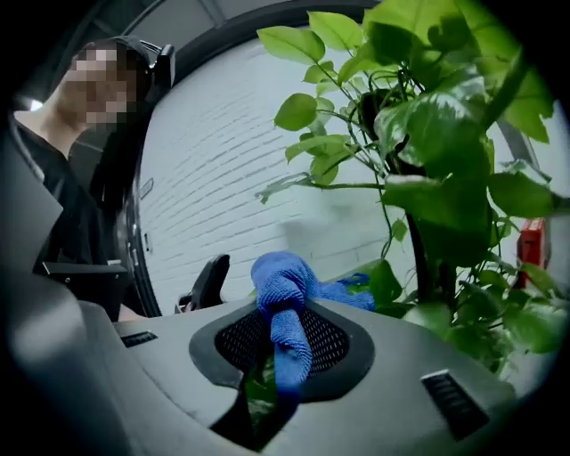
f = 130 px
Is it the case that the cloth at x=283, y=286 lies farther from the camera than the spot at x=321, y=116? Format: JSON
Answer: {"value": false}
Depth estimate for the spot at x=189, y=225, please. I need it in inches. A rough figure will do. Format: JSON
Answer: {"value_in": 28}
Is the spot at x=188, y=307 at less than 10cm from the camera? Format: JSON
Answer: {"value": false}
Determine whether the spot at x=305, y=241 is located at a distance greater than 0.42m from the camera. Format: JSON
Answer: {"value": true}
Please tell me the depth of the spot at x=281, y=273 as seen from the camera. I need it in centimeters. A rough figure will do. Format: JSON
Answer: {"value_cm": 9}
